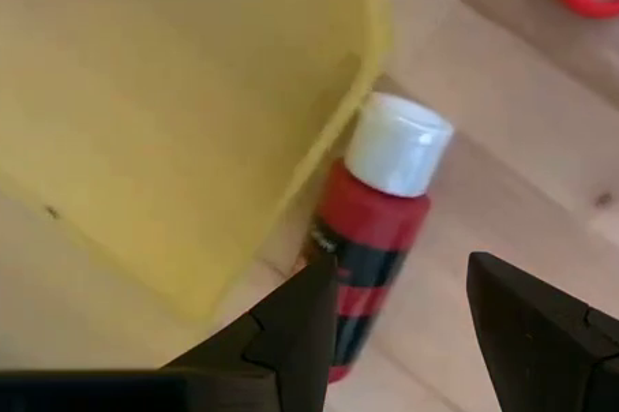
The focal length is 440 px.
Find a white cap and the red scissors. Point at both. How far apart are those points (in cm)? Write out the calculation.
White cap: pixel (401, 138), depth ≈ 13.0 cm
Red scissors: pixel (600, 8), depth ≈ 11.9 cm
Offset in the image plane ≈ 6.3 cm
Depth offset = 13.0 - 11.9 = 1.1 cm
Total distance = √(offset in the image plane² + depth offset²) = √(6.3² + 1.1²) = 6.4 cm
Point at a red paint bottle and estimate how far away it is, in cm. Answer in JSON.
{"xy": [374, 206], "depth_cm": 13.6}
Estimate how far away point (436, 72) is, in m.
0.14
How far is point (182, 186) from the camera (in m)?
0.18
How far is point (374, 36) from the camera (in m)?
0.14
